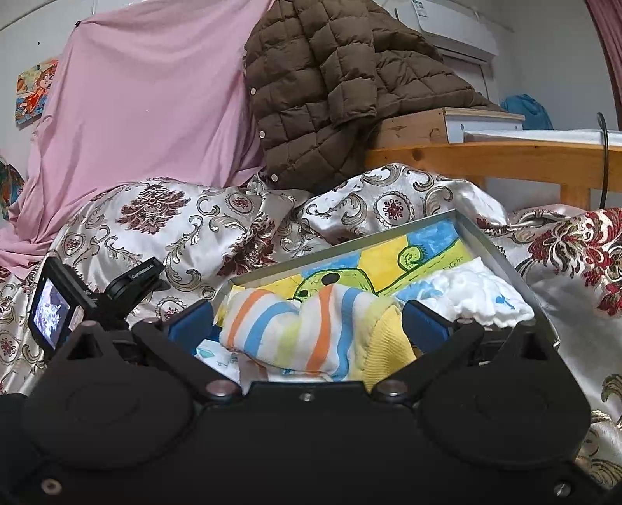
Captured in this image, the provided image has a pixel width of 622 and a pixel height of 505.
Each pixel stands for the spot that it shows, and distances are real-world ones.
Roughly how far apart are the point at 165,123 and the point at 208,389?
115.7cm

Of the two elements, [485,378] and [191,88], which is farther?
[191,88]

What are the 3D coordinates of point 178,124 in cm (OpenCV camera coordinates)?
(-51.2, -45.3, 97.4)

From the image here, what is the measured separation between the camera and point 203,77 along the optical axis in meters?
0.972

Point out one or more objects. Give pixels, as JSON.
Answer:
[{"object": "striped sock", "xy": [288, 330]}, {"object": "metal tray", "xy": [502, 260]}]

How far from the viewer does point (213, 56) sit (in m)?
0.967

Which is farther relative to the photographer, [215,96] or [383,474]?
[215,96]

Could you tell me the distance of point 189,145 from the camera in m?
0.999

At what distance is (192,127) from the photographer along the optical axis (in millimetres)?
994

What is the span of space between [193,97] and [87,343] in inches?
45.40

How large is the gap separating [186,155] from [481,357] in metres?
1.123

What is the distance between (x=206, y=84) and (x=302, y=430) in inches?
47.99

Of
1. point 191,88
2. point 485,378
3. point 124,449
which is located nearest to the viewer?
point 124,449

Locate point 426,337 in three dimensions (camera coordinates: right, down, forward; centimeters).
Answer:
(4.5, 3.8, 10.5)

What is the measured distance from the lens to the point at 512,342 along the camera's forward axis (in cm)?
6.7

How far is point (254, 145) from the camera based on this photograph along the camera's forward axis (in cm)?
109.0

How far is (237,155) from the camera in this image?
1.052 meters

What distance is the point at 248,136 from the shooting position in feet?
3.528
